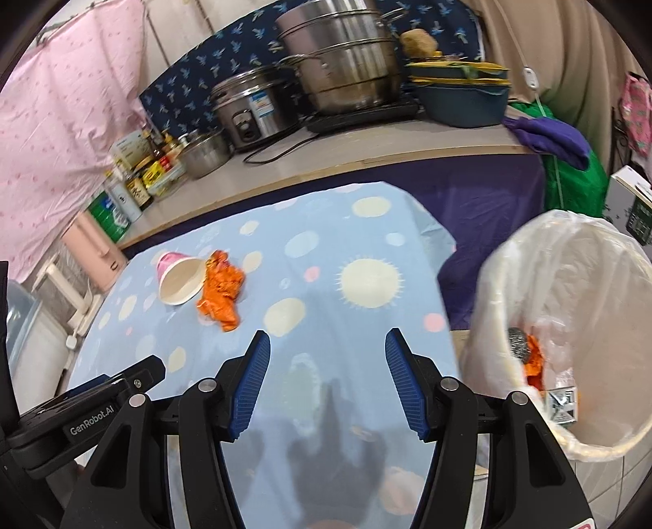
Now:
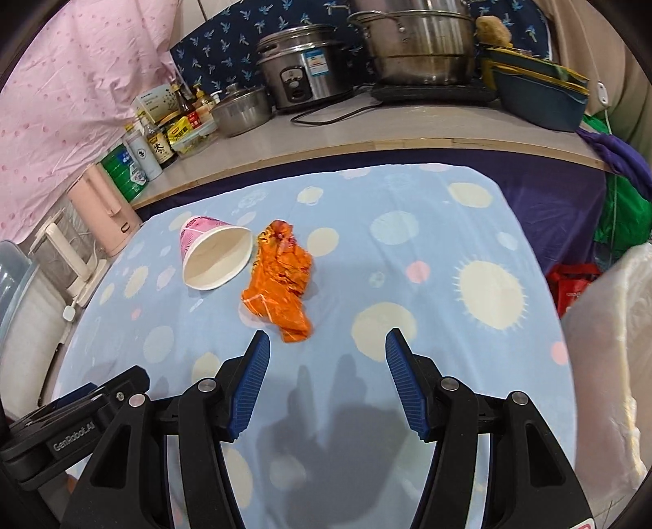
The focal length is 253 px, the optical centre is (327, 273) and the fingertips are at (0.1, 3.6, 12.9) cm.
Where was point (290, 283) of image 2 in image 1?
[224, 291]
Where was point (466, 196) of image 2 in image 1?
[366, 209]
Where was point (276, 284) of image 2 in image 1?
[215, 292]
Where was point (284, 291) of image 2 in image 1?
[220, 297]
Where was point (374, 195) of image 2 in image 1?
[293, 221]
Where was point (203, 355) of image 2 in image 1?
[175, 349]
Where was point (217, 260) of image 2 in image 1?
[185, 283]
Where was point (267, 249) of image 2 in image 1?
[211, 271]
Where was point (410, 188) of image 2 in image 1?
[322, 210]
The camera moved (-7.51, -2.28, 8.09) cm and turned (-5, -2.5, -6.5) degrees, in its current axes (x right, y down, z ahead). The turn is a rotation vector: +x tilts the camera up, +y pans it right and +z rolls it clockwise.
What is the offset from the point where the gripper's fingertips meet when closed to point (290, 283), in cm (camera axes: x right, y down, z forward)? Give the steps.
Match in image 1: (224, 291)
Lens distortion: too large to triangulate
Estimated depth ≈ 19.0 cm
Right of the camera = (x − centre x) × depth / focal length = (290 − 327) × 19.0 / 253 = -2.8 cm
Down from the camera = (y − centre y) × depth / focal length = (283 − 273) × 19.0 / 253 = 0.8 cm
From the fingertips = (right, down, depth) − fingertips = (-2.8, 0.8, 19.0) − (0.1, 3.6, 12.9) = (-2.9, -2.8, 6.1) cm
Between the fingers? no
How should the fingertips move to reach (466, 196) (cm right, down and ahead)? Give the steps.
Match in image 1: (366, 209)
Lens distortion: too large to triangulate
Estimated depth ≈ 24.4 cm
Right of the camera ≈ 15.6 cm
Down from the camera ≈ -8.6 cm
From the fingertips = (right, down, depth) − fingertips = (15.6, -8.6, 24.4) − (0.1, 3.6, 12.9) = (15.5, -12.2, 11.5) cm
Between the fingers? no
